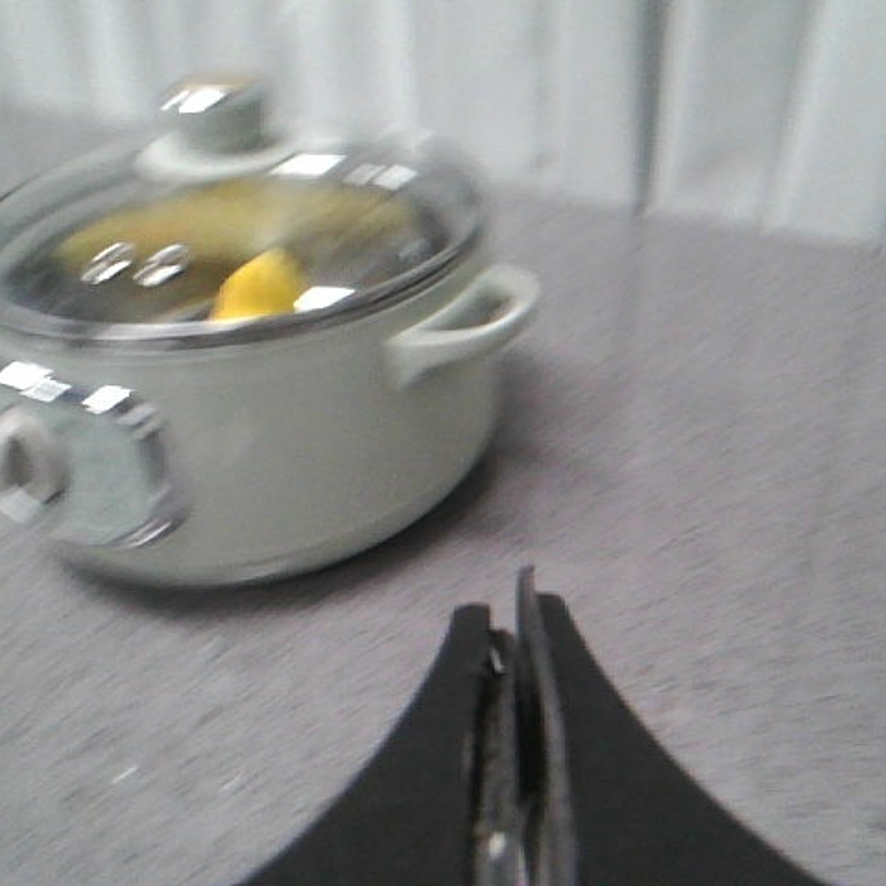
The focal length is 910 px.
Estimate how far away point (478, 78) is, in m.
0.77
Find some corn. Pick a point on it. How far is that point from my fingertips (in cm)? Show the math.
Where the fingertips would meet: pixel (517, 670), depth ≈ 11.7 cm
Corn: pixel (263, 285), depth ≈ 45.0 cm
Forward = object depth − fingertip depth = 45.0 − 11.7 = 33.3 cm
Right of the fingertips ≈ -11.7 cm
Down from the fingertips ≈ -9.9 cm
Total distance = √(forward² + right² + down²) = √(33.3² + (-11.7)² + (-9.9)²) = 36.7 cm
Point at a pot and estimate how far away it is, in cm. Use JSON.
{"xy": [263, 443], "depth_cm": 36.1}
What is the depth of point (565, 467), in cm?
48.7
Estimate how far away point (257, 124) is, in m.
0.40
